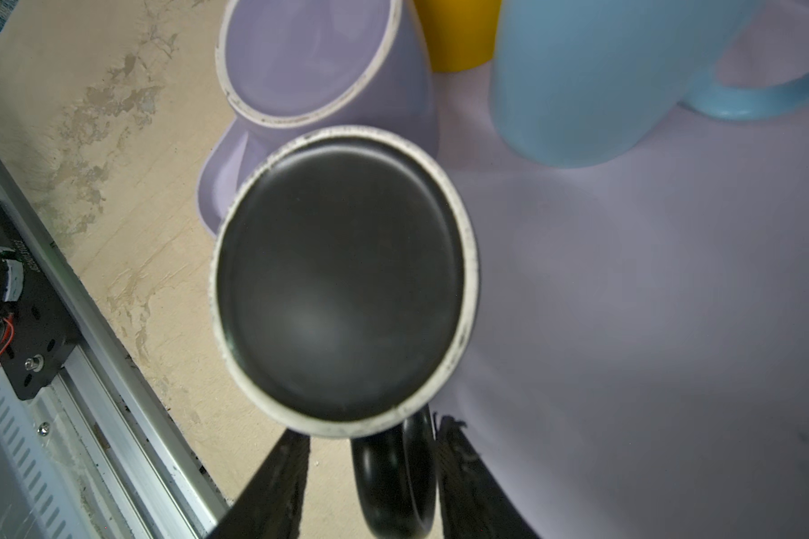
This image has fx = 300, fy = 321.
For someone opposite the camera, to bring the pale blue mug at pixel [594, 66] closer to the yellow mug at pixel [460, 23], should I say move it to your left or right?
right
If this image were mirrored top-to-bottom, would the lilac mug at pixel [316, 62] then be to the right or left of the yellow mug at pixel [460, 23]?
left
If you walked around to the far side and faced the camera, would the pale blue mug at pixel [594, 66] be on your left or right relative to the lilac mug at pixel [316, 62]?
left
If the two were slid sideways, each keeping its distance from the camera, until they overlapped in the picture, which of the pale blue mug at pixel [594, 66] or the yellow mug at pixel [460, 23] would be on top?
the pale blue mug
